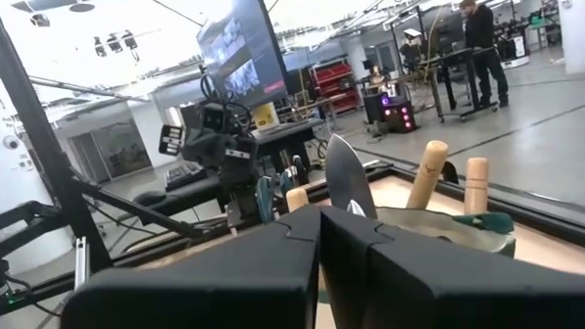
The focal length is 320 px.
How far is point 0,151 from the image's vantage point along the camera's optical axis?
136.25 inches

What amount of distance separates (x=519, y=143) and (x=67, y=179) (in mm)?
3731

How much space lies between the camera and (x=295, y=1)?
16.199ft

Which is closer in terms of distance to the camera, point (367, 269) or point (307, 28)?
point (367, 269)

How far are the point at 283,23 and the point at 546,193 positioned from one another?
4.174 meters

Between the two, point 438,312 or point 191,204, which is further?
point 191,204

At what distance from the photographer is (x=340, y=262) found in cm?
8.1

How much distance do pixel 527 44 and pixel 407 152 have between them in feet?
9.743

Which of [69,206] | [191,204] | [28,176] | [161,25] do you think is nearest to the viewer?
[69,206]

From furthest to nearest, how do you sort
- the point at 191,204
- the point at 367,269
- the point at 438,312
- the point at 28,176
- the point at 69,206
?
the point at 28,176 → the point at 191,204 → the point at 69,206 → the point at 367,269 → the point at 438,312

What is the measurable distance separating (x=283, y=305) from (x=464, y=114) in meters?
5.112

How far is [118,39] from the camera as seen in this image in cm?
458.4

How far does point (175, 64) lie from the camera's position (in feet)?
15.990

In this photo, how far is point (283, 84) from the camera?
1.010 metres

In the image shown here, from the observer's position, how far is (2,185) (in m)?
3.461

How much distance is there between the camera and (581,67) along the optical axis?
439.5 centimetres

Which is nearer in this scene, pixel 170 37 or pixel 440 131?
pixel 440 131

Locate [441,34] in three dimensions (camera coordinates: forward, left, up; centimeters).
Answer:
(438.8, -205.6, 179.4)

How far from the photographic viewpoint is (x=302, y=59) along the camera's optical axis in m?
5.235

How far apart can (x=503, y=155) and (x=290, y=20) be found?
3.589 m

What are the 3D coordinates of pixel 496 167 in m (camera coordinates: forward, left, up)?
(2.805, -1.795, -0.030)

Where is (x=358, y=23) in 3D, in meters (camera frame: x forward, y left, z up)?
(5.138, -1.060, 2.292)

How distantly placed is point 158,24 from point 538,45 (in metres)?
5.801
